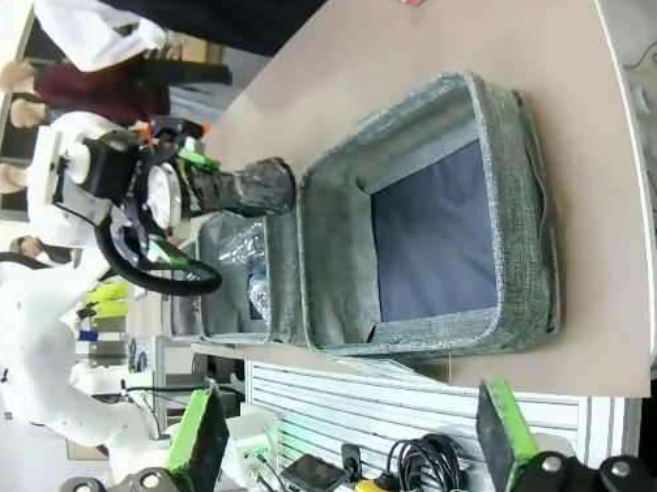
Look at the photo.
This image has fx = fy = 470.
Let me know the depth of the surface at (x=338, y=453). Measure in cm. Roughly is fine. ~85cm.
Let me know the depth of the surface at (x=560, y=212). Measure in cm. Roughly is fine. ~36cm.
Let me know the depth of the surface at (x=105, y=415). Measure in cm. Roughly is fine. ~87cm.
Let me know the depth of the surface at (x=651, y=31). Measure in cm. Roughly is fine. ~99cm.
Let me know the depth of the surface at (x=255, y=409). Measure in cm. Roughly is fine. ~117cm.
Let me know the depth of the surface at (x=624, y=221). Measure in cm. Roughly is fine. ~31cm.
